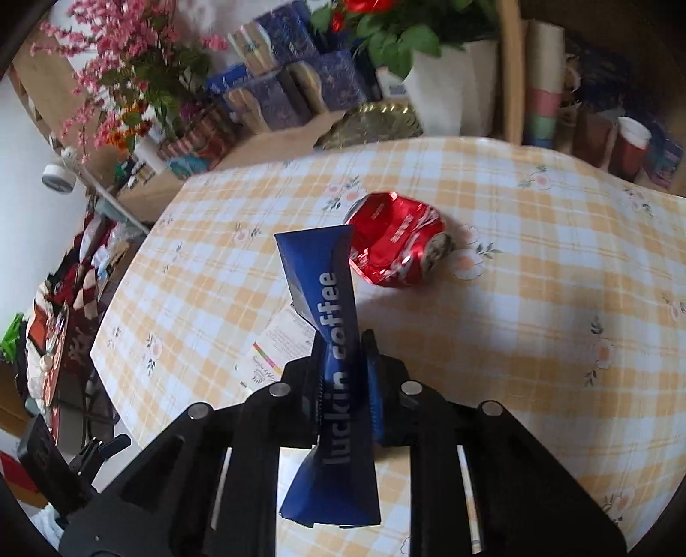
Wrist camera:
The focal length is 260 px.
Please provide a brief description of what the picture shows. A black gripper holds a blue packet above a table covered with a checked floral cloth, with a red can, flowers and various boxes beyond it.
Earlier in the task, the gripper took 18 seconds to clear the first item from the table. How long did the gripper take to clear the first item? 18 seconds
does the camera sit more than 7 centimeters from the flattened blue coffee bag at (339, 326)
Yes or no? Yes.
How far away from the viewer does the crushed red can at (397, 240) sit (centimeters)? 24.1 centimeters.
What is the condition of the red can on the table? The red can is crushed.
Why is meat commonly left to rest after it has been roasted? Resting allows the juices to redistribute so that the meat remains moist when it is carved.
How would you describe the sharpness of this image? Somewhat soft and slightly blurry
